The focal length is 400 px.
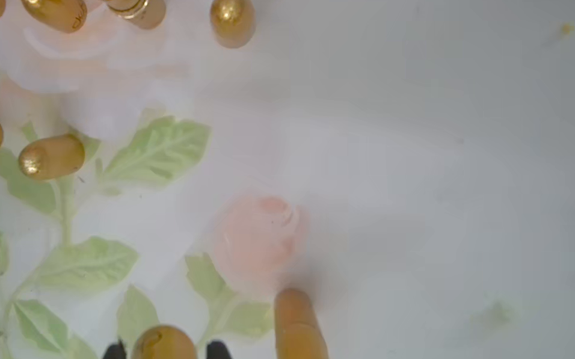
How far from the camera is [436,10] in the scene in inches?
7.58

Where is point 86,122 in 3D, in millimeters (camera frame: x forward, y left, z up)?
(187, 101, 26)

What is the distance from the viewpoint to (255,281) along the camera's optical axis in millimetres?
208

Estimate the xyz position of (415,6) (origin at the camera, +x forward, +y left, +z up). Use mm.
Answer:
(191, -52, 70)

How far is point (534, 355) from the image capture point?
0.22m

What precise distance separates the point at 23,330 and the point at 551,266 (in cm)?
25.5

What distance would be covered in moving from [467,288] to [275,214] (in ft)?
0.28

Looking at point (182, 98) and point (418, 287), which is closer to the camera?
point (182, 98)

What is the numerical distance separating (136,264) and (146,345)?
0.12 m

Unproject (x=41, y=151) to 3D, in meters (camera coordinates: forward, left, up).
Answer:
(0.154, 0.106, 0.010)

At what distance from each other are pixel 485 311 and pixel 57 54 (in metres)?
0.23

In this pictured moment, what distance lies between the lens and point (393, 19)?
0.19m

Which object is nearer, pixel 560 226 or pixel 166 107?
pixel 166 107

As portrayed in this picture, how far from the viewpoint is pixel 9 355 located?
205 millimetres

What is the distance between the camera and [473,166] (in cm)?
20.6

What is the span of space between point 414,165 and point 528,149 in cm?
4.3

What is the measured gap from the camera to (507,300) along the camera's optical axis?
0.22 metres

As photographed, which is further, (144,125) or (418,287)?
(418,287)

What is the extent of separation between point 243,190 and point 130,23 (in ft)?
0.31

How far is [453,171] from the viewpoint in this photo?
0.674ft

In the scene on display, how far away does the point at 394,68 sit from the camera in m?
0.20
